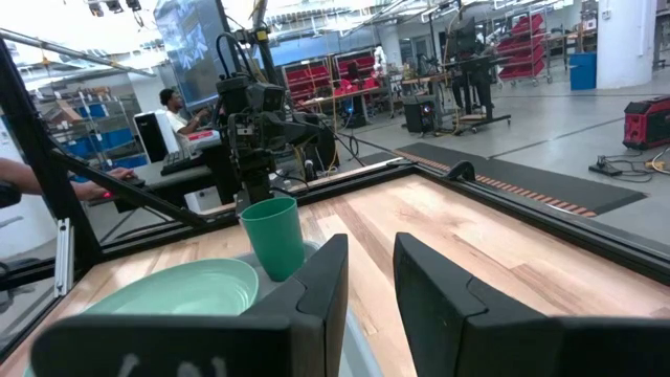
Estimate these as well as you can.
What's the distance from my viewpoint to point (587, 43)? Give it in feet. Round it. I'd estimate 18 ft.
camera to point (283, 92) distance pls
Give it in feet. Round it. Depth: 2 ft.
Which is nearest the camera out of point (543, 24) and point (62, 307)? That's point (62, 307).
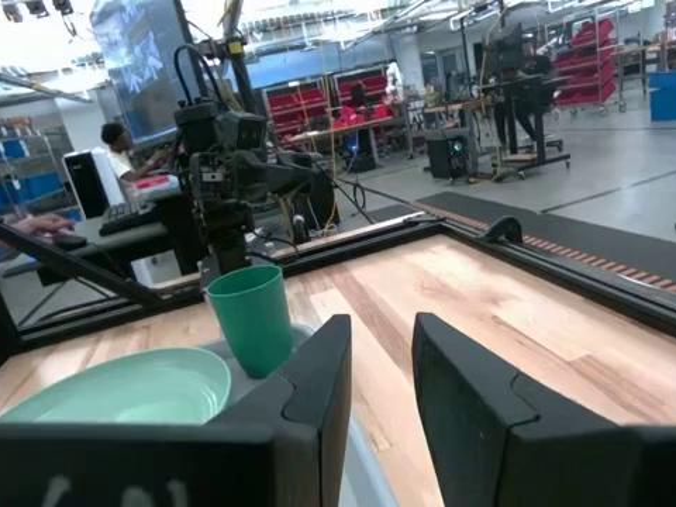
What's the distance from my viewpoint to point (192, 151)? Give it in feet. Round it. I'd estimate 2 ft.
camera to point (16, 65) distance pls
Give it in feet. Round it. Depth: 15 ft.
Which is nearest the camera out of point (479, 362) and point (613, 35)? That's point (479, 362).
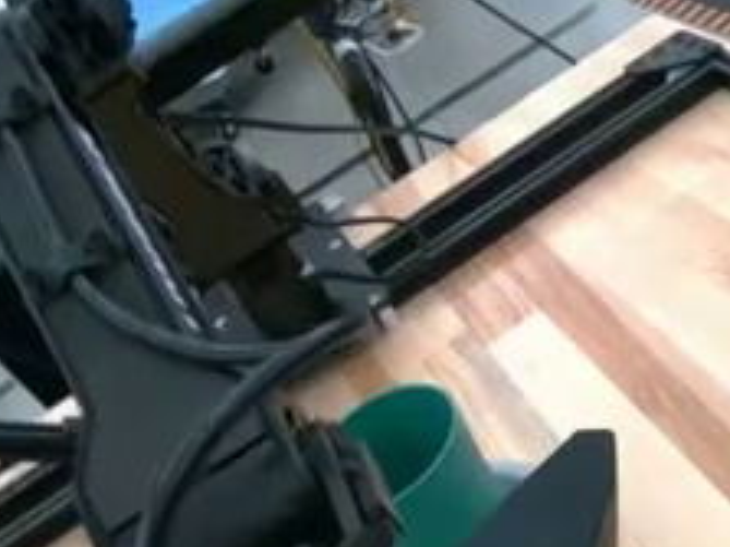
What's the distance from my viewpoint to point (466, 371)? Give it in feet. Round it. I'd estimate 2 ft.
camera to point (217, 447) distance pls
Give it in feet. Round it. Depth: 1 ft.
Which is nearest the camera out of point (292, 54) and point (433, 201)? That's point (433, 201).
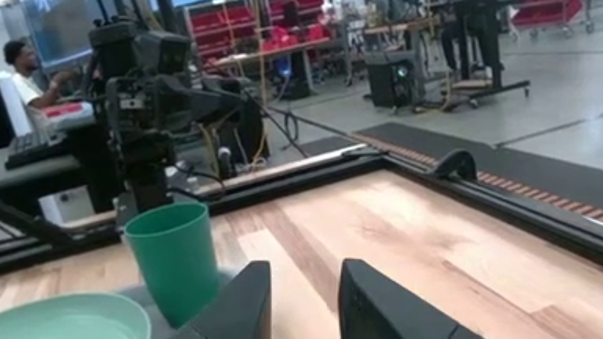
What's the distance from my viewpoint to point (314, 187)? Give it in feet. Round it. I'd estimate 3 ft.
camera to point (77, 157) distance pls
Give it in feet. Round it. Depth: 4 ft.
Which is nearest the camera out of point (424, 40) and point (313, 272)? That's point (313, 272).
